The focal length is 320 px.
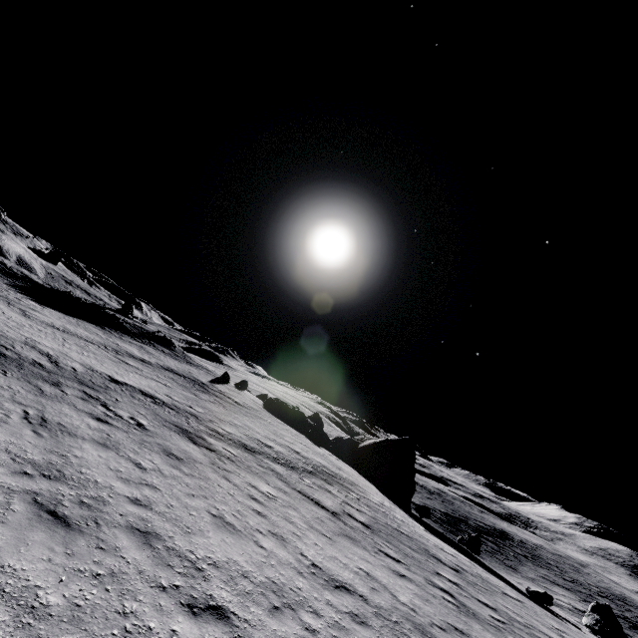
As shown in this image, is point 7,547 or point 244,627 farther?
point 244,627

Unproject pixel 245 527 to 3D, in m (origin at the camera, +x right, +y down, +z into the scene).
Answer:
(-2.06, 5.87, 8.96)

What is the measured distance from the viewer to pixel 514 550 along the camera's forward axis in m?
55.2

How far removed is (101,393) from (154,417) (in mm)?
2515

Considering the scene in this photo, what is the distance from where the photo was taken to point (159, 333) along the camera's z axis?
52.1 metres

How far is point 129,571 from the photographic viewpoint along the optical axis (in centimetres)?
547

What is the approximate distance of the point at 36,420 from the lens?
9016mm

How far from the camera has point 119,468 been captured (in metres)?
8.72

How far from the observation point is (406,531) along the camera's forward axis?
17.0 m

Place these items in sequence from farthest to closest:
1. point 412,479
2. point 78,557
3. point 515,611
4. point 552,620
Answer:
1. point 412,479
2. point 552,620
3. point 515,611
4. point 78,557

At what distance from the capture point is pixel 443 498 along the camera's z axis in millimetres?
69250

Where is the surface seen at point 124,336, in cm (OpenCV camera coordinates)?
(-2396, 214, 3922)

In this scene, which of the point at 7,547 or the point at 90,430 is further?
the point at 90,430

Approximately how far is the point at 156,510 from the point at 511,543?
7347 centimetres

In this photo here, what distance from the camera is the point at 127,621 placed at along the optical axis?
459 cm

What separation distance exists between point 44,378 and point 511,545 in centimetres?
7417

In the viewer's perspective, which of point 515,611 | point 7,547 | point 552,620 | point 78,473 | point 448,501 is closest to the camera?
point 7,547

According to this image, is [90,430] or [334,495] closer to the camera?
[90,430]

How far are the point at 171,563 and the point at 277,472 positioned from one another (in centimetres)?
1032

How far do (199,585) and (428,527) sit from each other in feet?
76.4

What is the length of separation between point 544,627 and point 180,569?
1544 centimetres

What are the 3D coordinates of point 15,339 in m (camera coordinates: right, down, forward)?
(-15.19, 1.02, 15.96)

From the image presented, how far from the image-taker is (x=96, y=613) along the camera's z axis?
14.7 feet
